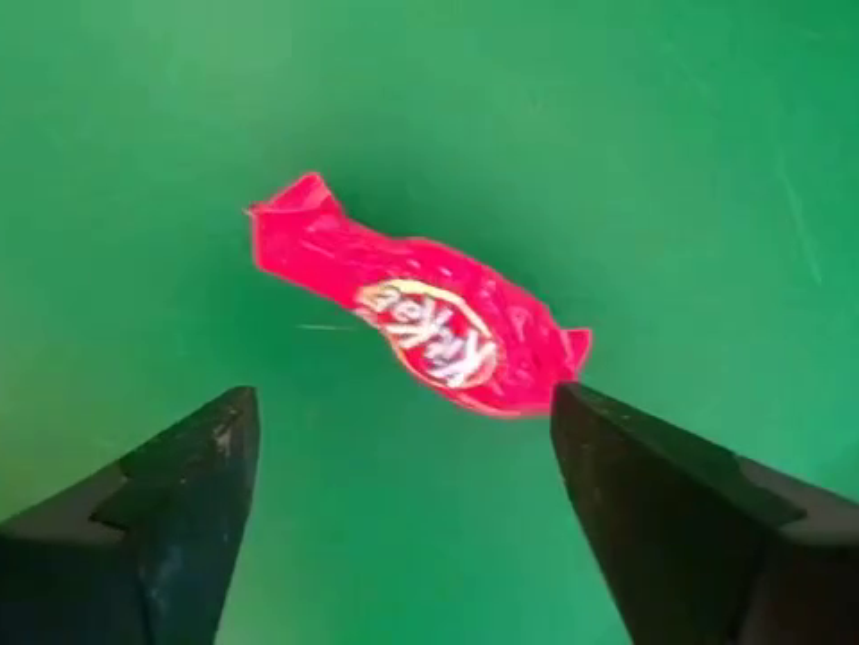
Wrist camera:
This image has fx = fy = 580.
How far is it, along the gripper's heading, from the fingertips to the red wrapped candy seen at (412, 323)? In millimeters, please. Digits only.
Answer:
25
